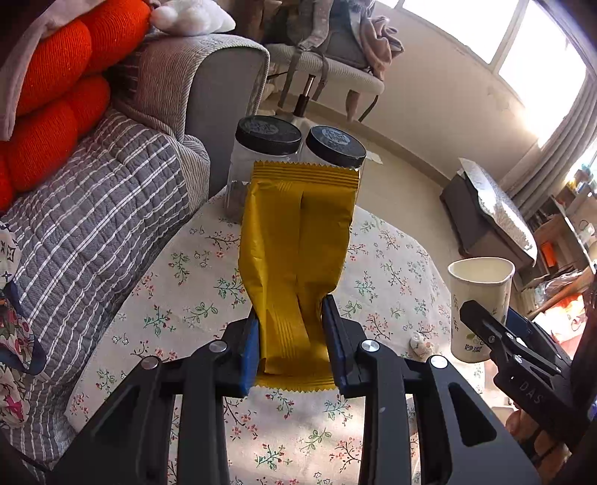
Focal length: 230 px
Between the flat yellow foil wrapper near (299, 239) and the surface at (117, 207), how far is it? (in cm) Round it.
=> ~22 cm
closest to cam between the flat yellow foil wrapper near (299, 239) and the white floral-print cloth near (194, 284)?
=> The flat yellow foil wrapper
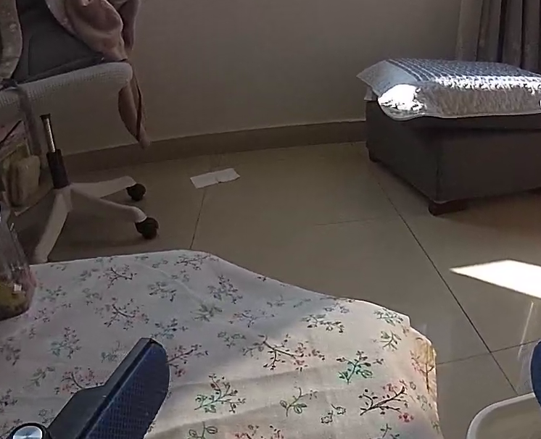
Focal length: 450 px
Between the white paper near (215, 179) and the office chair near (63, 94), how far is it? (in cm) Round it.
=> ~73 cm
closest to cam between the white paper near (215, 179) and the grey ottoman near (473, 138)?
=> The grey ottoman
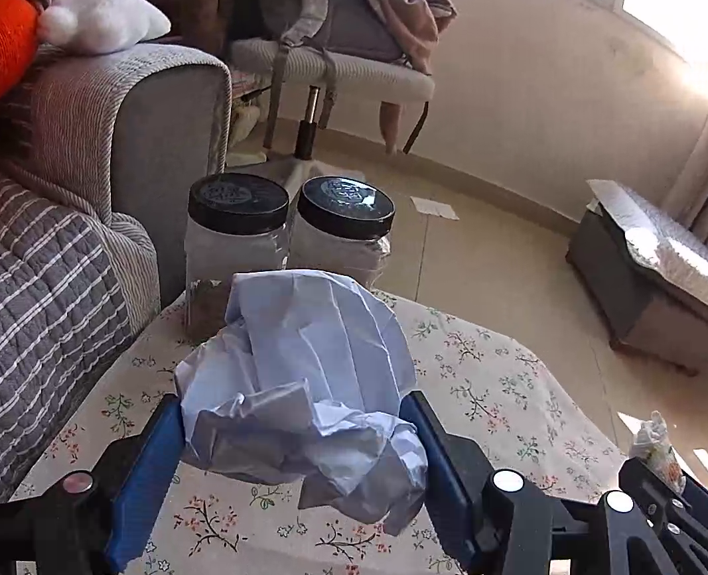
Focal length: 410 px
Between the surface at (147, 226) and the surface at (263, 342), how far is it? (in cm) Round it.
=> ~34 cm
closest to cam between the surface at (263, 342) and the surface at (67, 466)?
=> The surface at (263, 342)
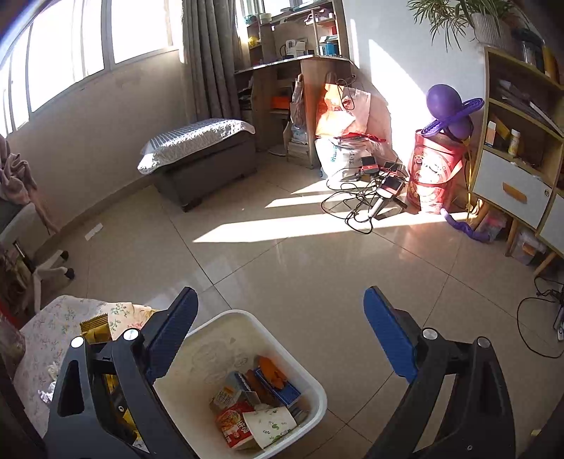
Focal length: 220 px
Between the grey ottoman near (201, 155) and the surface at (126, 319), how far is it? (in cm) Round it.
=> ~89 cm
